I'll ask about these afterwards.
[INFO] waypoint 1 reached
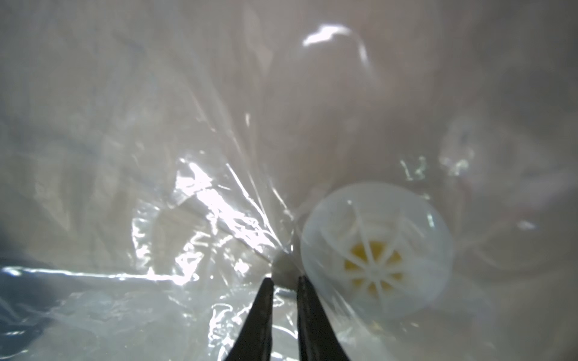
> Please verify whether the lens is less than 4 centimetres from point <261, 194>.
no
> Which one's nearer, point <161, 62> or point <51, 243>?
Going with point <161, 62>.
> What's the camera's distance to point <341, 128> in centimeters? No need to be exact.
7 centimetres.
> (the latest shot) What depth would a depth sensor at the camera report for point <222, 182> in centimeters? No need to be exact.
Maybe 9 centimetres.
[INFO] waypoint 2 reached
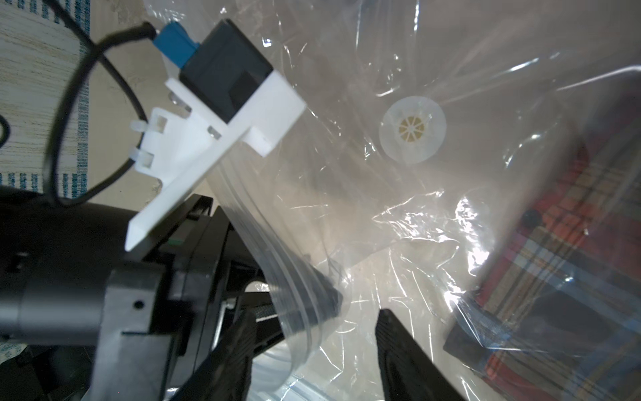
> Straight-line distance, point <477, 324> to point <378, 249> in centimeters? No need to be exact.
I get 10 centimetres.
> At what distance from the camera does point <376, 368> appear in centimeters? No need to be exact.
About 24 centimetres.
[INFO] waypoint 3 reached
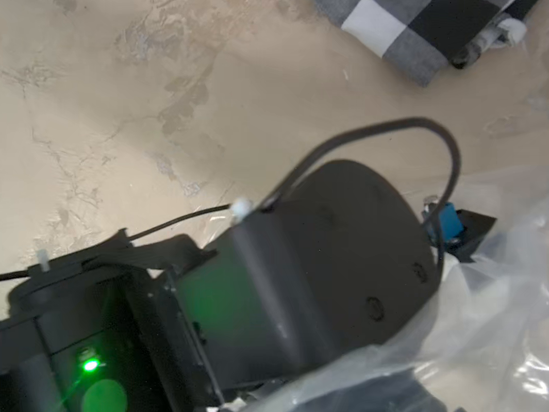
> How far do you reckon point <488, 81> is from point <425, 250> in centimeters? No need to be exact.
approx 22 centimetres
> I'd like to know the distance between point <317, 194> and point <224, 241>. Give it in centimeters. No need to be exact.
Estimated: 3 centimetres.
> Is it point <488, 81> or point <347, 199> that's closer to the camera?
Point <347, 199>, I think.
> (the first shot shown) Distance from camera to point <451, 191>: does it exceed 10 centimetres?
no
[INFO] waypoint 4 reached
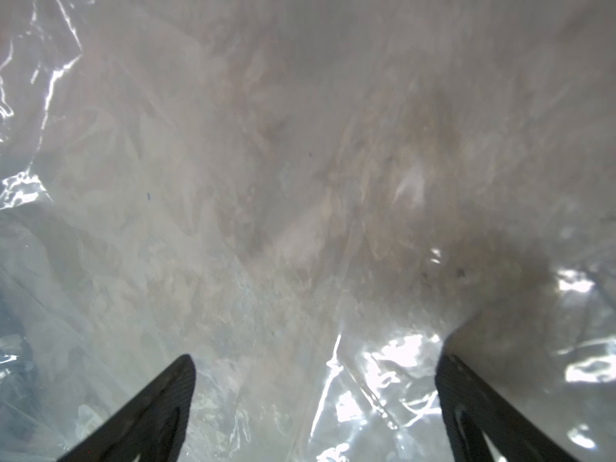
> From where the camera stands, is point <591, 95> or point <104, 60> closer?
Point <591, 95>, it seems.
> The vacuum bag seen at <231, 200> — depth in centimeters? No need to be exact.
Roughly 12 centimetres from the viewpoint.
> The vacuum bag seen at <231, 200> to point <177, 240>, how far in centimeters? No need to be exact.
About 5 centimetres.
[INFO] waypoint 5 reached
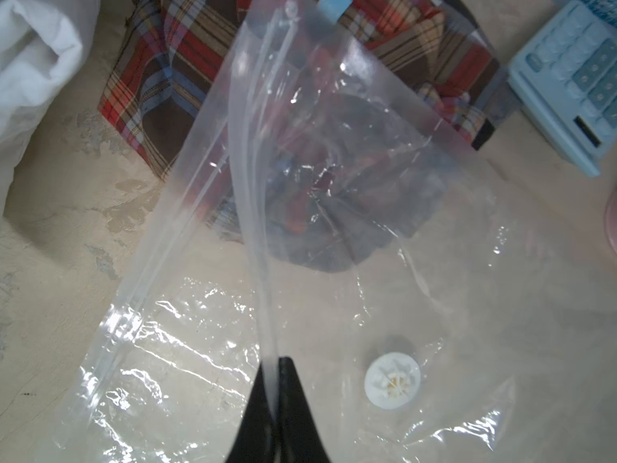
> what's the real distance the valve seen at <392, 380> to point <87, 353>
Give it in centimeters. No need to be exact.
Best guess: 30 centimetres.
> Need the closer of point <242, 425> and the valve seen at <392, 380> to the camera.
I'd say point <242, 425>.
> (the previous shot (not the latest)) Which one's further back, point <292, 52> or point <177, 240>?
Point <177, 240> is deeper.
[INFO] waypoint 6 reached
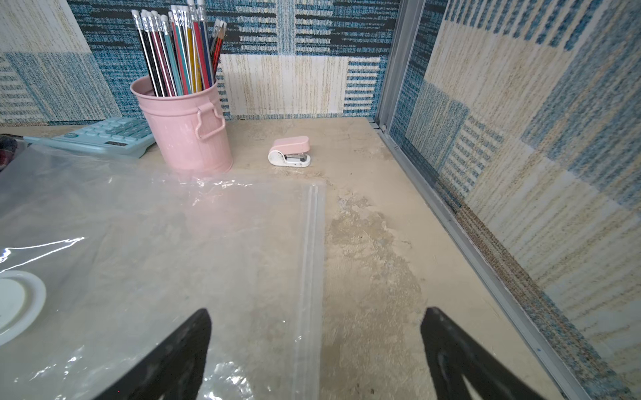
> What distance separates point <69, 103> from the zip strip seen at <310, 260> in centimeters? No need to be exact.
It comes to 56 centimetres.
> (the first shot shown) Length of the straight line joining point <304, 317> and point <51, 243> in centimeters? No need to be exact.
~13 centimetres
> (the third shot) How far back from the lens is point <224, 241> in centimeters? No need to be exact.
I'd estimate 10 centimetres.
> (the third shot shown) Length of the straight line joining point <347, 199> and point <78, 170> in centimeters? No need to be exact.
35 centimetres
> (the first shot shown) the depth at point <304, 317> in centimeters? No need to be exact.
Point <304, 317> sits about 7 centimetres away.
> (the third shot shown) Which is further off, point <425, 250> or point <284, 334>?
It's point <425, 250>.
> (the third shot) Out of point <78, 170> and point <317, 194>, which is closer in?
Point <317, 194>.
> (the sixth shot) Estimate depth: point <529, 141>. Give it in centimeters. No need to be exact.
The depth is 25 centimetres.
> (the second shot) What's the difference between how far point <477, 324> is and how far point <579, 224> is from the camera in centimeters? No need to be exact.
That's about 4 centimetres.
